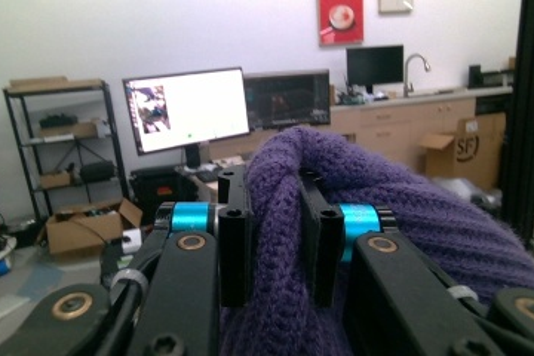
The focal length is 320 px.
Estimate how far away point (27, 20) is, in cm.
260.6
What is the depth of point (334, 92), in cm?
271.8
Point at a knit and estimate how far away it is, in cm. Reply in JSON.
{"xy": [278, 327], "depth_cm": 8.2}
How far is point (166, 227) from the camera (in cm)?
8.5
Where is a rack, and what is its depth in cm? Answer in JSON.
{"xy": [82, 144], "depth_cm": 291.7}
